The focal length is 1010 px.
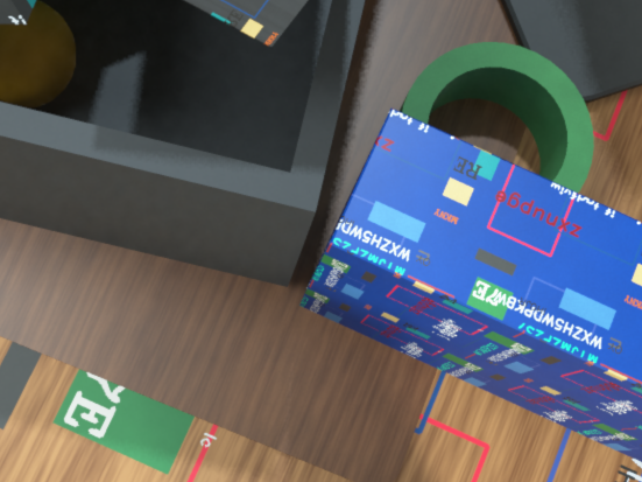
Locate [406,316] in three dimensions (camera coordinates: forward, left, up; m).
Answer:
(0.467, -0.039, -0.035)

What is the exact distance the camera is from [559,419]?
541mm

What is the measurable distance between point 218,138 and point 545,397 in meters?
0.23

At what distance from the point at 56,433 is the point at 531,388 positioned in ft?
0.81

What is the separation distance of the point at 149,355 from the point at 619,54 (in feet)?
1.05

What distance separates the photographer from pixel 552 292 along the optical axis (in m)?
0.41

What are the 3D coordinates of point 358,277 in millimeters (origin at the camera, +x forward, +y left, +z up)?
(434, -16, -15)

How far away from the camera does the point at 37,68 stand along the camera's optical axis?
0.52 m

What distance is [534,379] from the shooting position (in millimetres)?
475

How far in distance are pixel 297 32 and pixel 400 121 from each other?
0.633ft

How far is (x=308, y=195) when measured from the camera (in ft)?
1.29

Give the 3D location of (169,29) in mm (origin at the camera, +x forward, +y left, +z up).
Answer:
(581, 87, 121)

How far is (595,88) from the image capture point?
0.59 m

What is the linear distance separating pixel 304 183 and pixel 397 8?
0.791 ft

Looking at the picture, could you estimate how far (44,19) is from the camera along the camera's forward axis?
20.39 inches

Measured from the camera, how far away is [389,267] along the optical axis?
402mm

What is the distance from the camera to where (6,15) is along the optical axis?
395 millimetres
